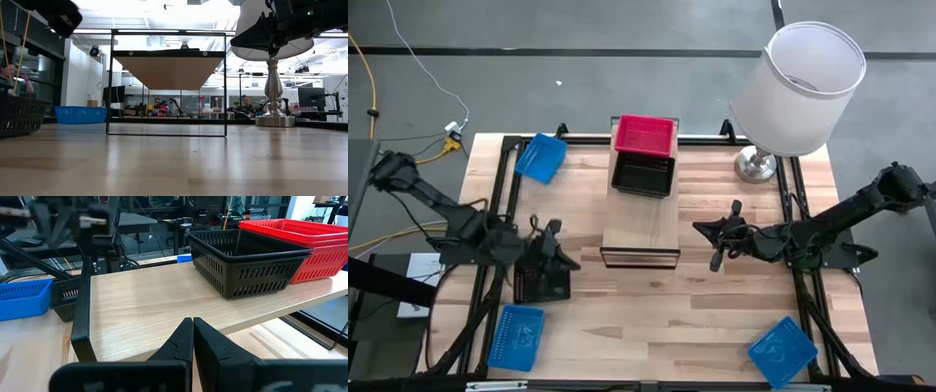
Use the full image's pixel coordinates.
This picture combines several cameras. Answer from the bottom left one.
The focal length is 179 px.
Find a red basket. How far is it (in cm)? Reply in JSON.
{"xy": [304, 242], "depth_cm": 21.4}
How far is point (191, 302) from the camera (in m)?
0.222
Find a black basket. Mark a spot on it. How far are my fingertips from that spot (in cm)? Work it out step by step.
Where the fingertips would meet: at (195, 325), depth ≈ 10.9 cm
Black basket: at (245, 261), depth ≈ 18.4 cm
Forward = object depth − fingertip depth = 18.4 − 10.9 = 7.5 cm
Right of the fingertips ≈ 5.9 cm
Down from the fingertips ≈ -5.3 cm
Straight-line distance = √(forward² + right² + down²) = √(7.5² + 5.9² + (-5.3)²) = 10.9 cm
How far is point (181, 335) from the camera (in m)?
0.079
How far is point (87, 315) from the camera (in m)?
0.142
